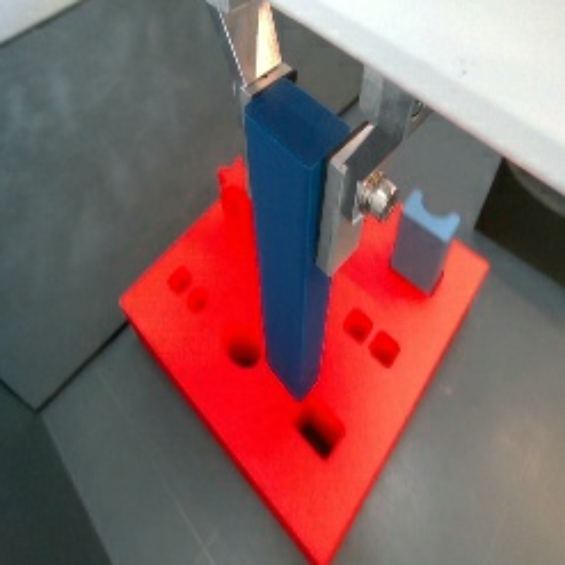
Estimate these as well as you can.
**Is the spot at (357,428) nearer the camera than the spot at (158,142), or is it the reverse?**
the spot at (357,428)

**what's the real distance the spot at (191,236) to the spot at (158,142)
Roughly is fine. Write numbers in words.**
ninety-one millimetres

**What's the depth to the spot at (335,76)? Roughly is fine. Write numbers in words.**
four hundred eighty-five millimetres

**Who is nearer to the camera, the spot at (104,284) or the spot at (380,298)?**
the spot at (380,298)

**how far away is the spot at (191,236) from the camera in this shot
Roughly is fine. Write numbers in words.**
three hundred forty-three millimetres

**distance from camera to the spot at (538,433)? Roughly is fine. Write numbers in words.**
two hundred ninety-one millimetres

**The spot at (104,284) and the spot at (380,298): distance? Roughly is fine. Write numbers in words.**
two hundred sixty-one millimetres

